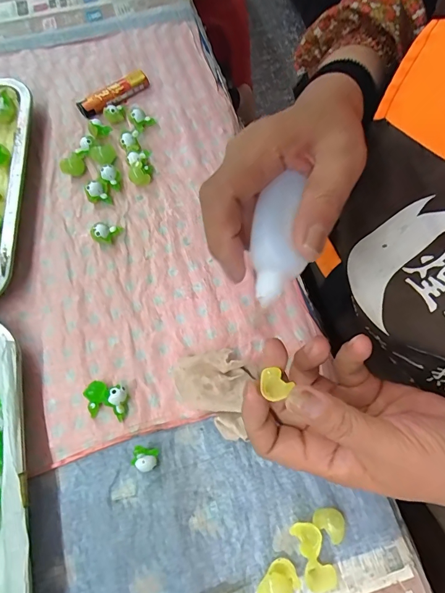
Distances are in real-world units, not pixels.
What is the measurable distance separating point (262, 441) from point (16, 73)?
1.497ft

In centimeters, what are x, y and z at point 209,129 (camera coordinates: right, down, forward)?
(-1.3, -17.5, 39.1)

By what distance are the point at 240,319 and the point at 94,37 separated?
1.231 feet

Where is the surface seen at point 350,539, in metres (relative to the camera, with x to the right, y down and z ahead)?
(0.089, 0.169, 0.260)

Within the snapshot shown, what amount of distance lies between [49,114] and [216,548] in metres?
0.430

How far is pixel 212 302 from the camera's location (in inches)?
12.88

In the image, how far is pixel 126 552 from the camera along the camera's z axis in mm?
259

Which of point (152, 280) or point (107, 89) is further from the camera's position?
point (107, 89)

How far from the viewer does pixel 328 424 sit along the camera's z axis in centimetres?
21.1

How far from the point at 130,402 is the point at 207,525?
10.4 cm

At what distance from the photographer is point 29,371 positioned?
30.5cm

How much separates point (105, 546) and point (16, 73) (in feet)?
1.540

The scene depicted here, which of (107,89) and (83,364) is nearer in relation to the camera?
(83,364)

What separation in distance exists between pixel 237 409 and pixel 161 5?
48.0 centimetres

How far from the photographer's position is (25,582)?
23.2 cm

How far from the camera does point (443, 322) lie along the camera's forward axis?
23.3 cm

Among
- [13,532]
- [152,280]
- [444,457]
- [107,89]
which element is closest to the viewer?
[444,457]

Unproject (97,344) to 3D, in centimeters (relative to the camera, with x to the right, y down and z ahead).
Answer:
(-10.5, 4.1, 31.3)

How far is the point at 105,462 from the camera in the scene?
0.920 ft

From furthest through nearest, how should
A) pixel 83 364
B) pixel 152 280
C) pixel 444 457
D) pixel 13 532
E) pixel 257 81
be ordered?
1. pixel 257 81
2. pixel 152 280
3. pixel 83 364
4. pixel 13 532
5. pixel 444 457

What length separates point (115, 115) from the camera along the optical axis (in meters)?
0.383

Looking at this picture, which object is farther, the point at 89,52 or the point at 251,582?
the point at 89,52

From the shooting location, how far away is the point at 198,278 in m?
0.339
